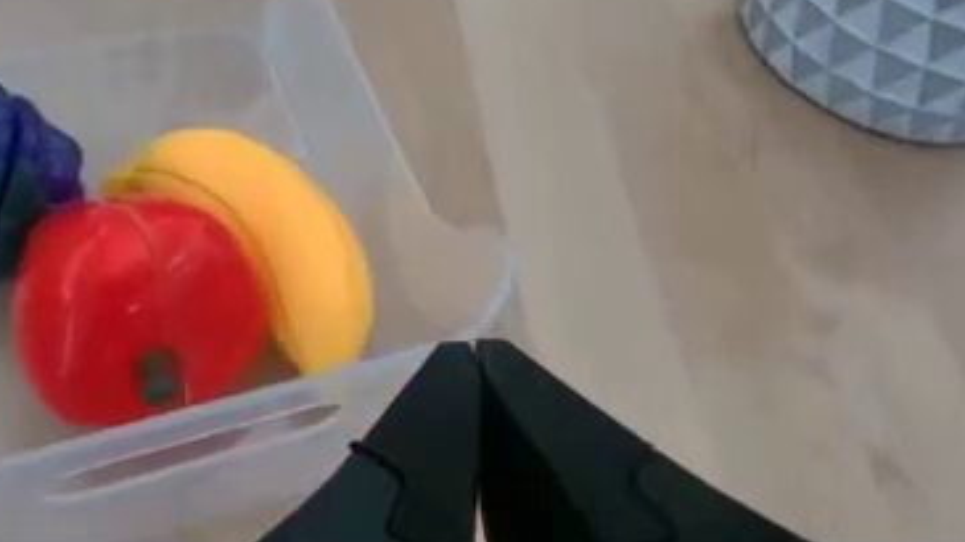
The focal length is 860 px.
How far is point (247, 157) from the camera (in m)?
0.238
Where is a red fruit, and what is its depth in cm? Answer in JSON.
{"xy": [133, 308], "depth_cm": 19.0}
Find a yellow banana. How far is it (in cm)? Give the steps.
Position in the image: (286, 226)
Endpoints: (163, 135), (368, 334)
Apparent size = √((368 - 163)² + (334 - 135)²) = 286 px
Actual size ≈ 8.1 cm
Depth = focal length · actual size / apparent size = 860 · 8.1 / 286 = 24.4 cm
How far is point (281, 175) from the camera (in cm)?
23.5
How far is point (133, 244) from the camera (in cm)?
19.5
